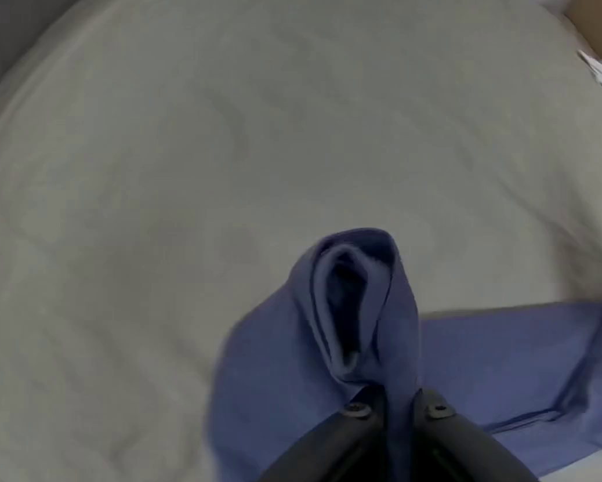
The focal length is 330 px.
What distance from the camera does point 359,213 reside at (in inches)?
11.83

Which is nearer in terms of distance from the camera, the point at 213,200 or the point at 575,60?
the point at 213,200

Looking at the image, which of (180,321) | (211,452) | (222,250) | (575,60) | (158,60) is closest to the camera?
(211,452)

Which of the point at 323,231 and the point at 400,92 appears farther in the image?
the point at 400,92

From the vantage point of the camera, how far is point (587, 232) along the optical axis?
28.9cm

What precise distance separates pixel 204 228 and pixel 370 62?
0.313 metres

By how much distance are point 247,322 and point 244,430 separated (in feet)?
0.268

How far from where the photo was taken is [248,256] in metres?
0.283

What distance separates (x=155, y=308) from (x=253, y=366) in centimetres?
9.9

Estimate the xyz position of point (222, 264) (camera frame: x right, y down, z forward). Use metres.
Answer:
(-0.068, 0.019, 0.280)

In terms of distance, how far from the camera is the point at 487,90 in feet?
1.302

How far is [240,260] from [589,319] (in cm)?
34.7

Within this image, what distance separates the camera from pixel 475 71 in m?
0.420

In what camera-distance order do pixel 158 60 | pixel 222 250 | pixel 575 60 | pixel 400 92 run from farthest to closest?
pixel 575 60 > pixel 158 60 > pixel 400 92 > pixel 222 250

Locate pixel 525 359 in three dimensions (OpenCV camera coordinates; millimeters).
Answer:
(186, 105, 222)

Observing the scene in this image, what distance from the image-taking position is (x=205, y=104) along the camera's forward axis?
14.52 inches

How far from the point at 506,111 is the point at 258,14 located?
42.7 centimetres

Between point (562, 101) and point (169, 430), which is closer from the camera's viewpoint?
point (169, 430)

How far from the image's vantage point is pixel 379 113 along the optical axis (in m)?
0.361

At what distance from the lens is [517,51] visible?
0.469m

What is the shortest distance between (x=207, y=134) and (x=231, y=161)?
5.2cm

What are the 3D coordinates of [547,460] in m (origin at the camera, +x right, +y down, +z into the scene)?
(0.195, 0.195, 0.182)

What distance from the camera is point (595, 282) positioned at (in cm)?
26.0
